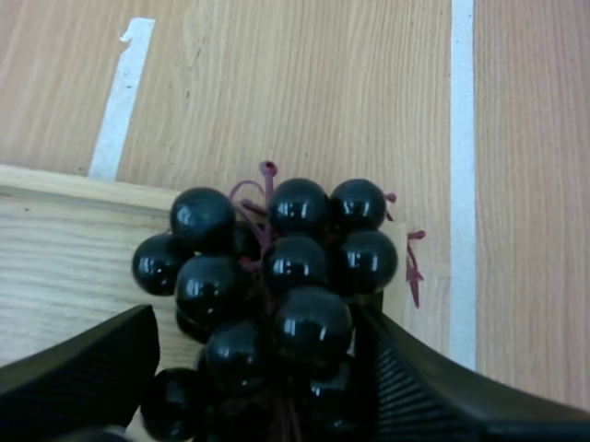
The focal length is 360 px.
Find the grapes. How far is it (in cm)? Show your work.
Position in the image: (277, 259)
Opposite edges: (263, 271), (327, 256)
Apparent span = √((327 − 263)² + (271 − 256)²) = 66 px
True span ≈ 1.8 cm
Distance from the camera = focal length × true span / apparent span = 360 × 1.8 / 66 = 9.8 cm
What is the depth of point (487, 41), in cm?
18.2
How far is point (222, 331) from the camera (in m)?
0.091
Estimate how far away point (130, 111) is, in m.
0.164
